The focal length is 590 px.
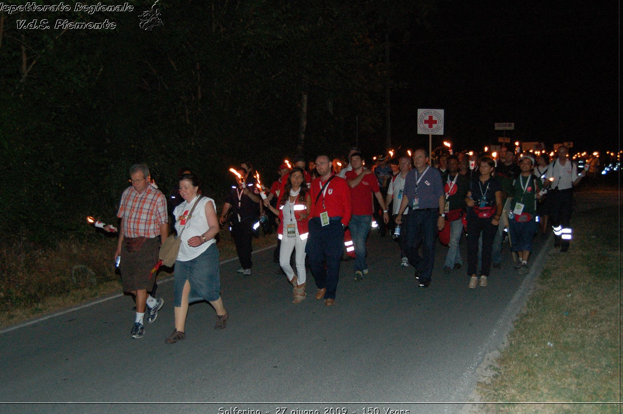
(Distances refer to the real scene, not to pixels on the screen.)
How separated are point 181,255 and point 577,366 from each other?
13.8 feet

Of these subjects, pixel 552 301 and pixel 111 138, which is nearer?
pixel 552 301

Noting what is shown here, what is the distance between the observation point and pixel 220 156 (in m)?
17.9

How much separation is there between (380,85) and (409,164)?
52.1 feet

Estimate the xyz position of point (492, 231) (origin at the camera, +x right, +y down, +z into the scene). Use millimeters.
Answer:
(2857, 387, 9244)

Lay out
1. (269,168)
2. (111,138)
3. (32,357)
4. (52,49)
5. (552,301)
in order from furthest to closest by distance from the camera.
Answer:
(269,168) > (111,138) > (52,49) > (552,301) > (32,357)

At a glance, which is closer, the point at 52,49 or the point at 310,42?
the point at 52,49

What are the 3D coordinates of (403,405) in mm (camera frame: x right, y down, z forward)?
(764, 1651, 4856)

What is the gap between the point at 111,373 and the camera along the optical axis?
5.75 m

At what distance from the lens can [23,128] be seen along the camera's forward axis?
10.8 meters

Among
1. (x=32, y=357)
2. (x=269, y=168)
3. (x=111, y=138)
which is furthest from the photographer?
(x=269, y=168)

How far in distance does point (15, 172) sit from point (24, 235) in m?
1.29

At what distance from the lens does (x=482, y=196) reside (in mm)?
9137

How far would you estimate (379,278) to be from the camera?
1007cm

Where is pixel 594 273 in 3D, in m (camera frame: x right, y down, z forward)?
(4.65, 1.09, 9.59)

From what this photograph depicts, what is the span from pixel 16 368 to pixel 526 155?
8.73 meters

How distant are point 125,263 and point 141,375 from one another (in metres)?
1.66

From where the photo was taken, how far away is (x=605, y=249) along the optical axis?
12330 millimetres

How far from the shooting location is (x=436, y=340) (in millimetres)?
6584

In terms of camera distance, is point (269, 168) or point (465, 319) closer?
point (465, 319)

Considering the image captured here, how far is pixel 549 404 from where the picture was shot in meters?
4.59

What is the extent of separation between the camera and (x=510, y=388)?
4.97 m

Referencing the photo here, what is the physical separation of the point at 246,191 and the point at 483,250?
13.2 ft
